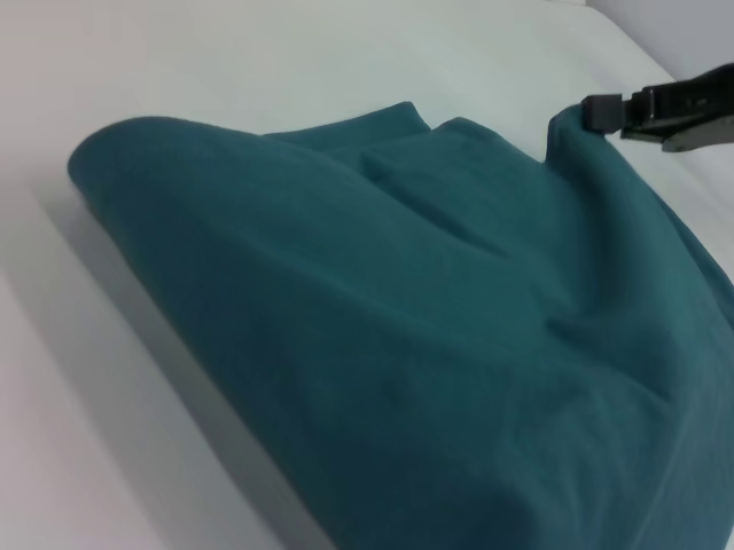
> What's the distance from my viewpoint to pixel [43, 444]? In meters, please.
0.187
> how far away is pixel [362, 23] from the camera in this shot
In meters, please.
0.459
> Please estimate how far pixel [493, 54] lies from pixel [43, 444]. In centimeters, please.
45.8
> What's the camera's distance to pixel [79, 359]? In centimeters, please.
20.7
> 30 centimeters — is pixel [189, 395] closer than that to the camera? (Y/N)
Y
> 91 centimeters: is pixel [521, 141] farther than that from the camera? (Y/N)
N
